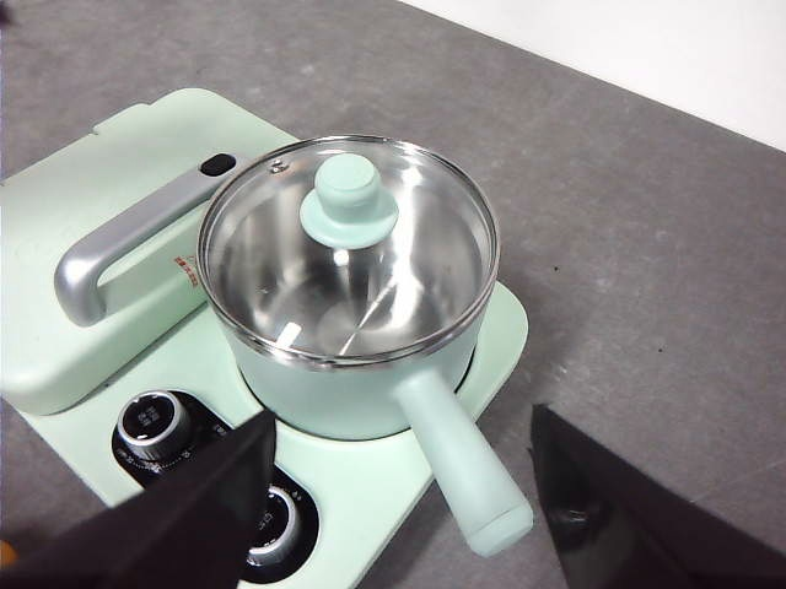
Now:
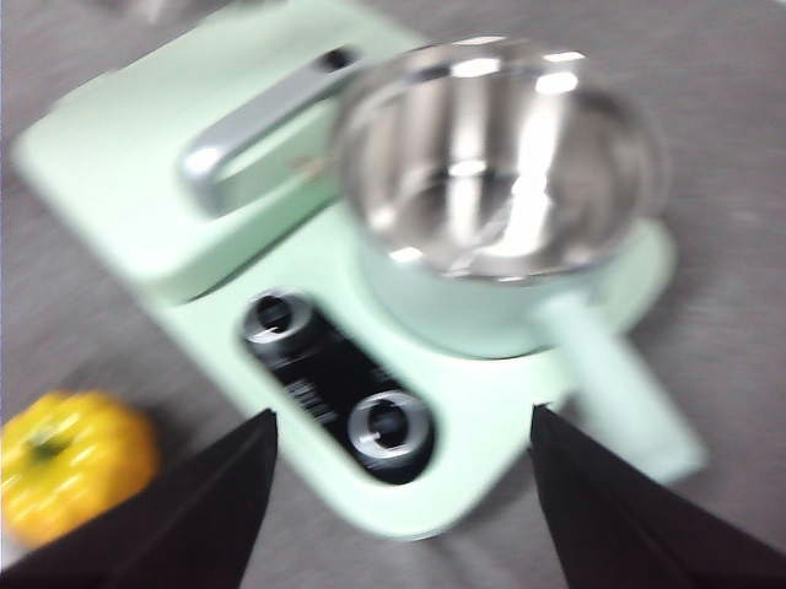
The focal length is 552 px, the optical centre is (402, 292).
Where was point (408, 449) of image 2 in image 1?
[288, 541]
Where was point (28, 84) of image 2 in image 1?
out of view
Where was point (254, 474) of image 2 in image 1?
on the gripper
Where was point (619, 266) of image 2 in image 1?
[486, 341]
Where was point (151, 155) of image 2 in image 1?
[30, 264]
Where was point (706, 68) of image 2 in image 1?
[567, 152]
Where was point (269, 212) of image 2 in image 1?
[149, 313]
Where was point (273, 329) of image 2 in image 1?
[149, 431]
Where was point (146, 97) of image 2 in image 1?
[29, 208]
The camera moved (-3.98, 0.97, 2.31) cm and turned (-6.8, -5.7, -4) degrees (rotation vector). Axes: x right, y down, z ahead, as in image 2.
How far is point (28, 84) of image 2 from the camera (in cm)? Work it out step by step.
In image 1: out of view, so can't triangulate
Estimated depth ≈ 50.8 cm
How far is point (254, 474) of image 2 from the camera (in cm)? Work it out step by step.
In image 1: it moves with the camera, so can't triangulate
Estimated depth ≈ 10.6 cm
